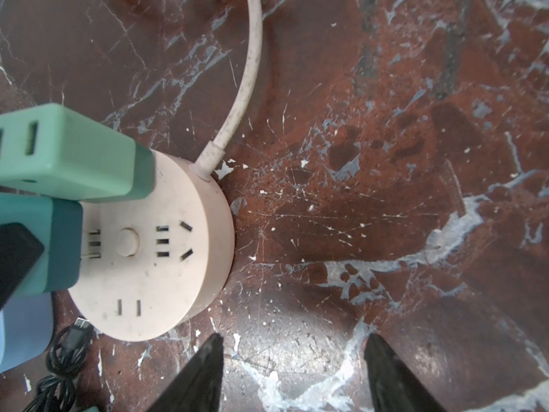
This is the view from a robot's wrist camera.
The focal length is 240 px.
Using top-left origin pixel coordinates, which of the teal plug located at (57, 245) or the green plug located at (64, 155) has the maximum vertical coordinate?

the teal plug

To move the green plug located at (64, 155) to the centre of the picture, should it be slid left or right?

right

